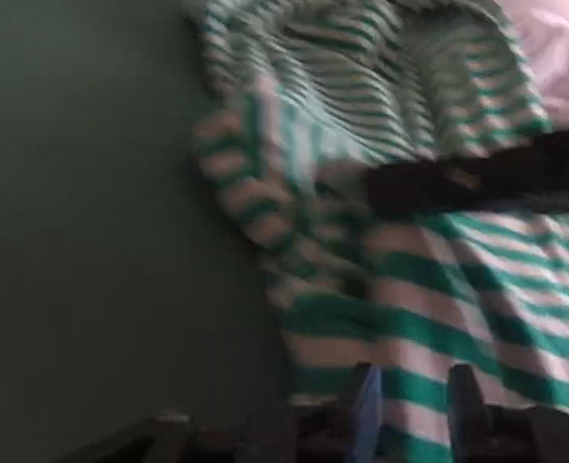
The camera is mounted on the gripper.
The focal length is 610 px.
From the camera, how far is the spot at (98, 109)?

0.294 metres.

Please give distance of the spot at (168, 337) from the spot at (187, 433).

0.123 metres.

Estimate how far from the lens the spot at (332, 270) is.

0.235 metres.

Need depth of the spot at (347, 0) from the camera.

0.497 metres.

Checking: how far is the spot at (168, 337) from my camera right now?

0.214 metres.

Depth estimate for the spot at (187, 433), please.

0.093 metres.

